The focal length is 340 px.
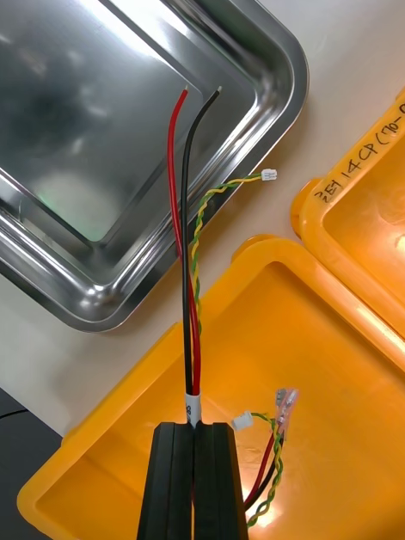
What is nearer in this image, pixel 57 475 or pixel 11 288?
pixel 57 475

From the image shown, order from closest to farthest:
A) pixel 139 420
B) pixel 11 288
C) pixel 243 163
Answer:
pixel 243 163 → pixel 11 288 → pixel 139 420

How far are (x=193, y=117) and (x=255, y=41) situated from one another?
63 mm

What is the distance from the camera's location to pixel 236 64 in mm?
238

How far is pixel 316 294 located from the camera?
0.212m

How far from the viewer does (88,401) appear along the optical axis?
1.049ft

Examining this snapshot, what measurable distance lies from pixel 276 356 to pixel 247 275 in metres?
0.114

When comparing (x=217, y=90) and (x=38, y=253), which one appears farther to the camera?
(x=38, y=253)

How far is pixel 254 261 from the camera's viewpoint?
0.678 ft

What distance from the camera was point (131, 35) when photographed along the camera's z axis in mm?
238

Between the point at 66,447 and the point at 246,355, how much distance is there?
6.20 inches

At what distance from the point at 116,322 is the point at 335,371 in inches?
7.44

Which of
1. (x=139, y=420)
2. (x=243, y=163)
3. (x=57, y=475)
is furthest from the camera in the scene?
(x=139, y=420)

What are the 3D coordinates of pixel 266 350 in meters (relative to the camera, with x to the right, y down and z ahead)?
(0.054, 0.069, 0.291)

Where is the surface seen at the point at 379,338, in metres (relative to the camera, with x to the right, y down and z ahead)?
(0.112, 0.043, 0.217)

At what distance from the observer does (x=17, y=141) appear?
0.262 meters

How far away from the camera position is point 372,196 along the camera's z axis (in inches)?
10.12

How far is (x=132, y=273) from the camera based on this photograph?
0.275m

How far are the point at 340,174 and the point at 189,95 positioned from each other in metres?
0.126

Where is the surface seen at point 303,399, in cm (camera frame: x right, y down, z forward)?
(8.9, 11.4, 30.0)

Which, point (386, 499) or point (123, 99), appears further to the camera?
point (386, 499)

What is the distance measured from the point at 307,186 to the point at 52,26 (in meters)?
0.220

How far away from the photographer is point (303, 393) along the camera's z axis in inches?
11.75
